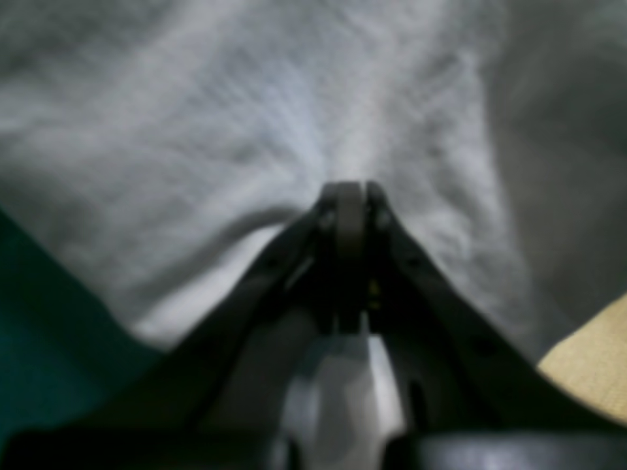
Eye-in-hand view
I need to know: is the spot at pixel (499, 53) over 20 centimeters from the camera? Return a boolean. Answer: False
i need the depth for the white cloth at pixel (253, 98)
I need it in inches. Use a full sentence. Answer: The camera is separated from the white cloth at pixel (253, 98) by 5 inches.
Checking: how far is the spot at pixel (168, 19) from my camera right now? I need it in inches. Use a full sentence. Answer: From where the picture was taken, the spot at pixel (168, 19) is about 5 inches away.
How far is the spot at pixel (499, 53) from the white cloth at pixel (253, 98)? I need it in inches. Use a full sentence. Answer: The segment joining the spot at pixel (499, 53) and the white cloth at pixel (253, 98) has a length of 4 inches.
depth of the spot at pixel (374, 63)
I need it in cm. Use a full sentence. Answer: In camera coordinates, the spot at pixel (374, 63) has a depth of 13 centimeters.
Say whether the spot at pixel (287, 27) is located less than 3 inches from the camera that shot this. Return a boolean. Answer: False
